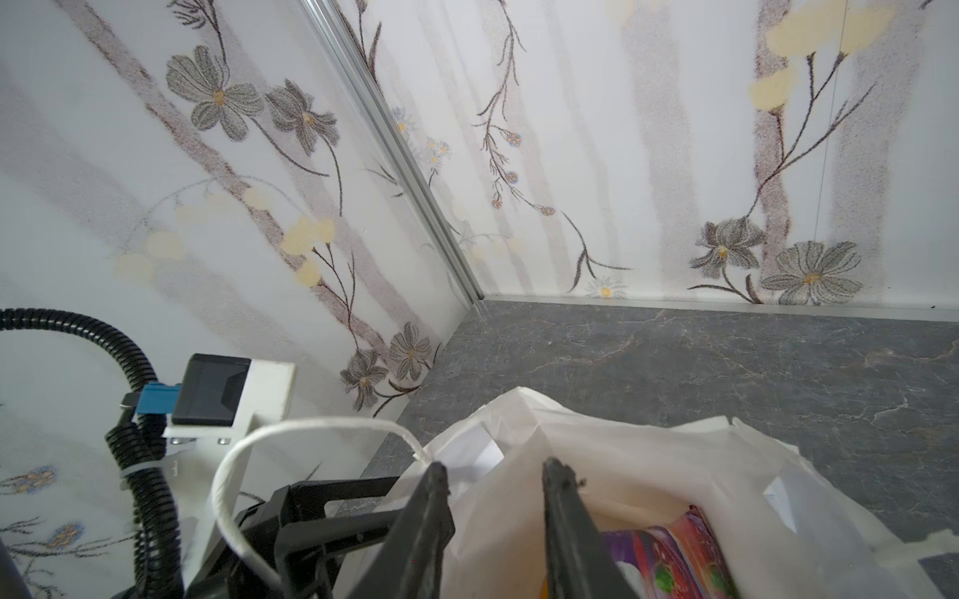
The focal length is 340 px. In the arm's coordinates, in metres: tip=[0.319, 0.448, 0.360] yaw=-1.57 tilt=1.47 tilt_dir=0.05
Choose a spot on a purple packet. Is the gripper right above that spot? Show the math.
Purple packet: at (670, 560)
Going straight down, the gripper lands: below the image
Error right in the image ≈ 0.037 m
Error up in the image ≈ 0.031 m
Image right, in the arm's axes = (cos(yaw), sin(yaw)) = (cos(-1.57), sin(-1.57)) = (0.001, -1.000)
Image up, in the arm's axes = (-sin(yaw), cos(yaw)) = (1.000, 0.001)
Move = error right · image right + error up · image up = 0.037 · (0.001, -1.000) + 0.031 · (1.000, 0.001) = (0.031, -0.037) m
Target = tip + move = (0.319, 0.448) + (0.031, -0.037) = (0.350, 0.411) m
Length of the move = √(0.031² + (-0.037)²) = 0.048 m
Lined up (within 0.02 m)? 0.048 ≥ 0.02, so no
